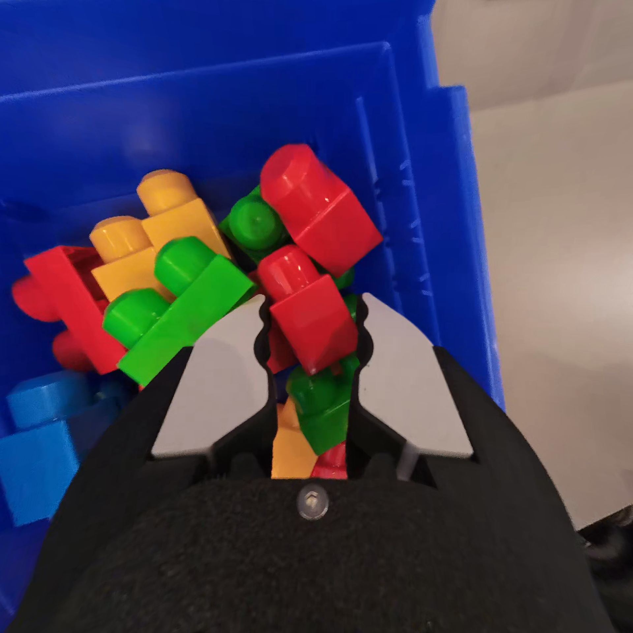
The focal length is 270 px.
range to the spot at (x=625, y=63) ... 203 millimetres.
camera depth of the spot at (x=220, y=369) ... 83 millimetres.
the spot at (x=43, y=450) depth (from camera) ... 111 millimetres.
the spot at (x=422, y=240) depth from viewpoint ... 113 millimetres.
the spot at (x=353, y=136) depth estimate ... 133 millimetres.
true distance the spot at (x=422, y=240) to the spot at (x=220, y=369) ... 94 millimetres.
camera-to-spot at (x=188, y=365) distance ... 84 millimetres.
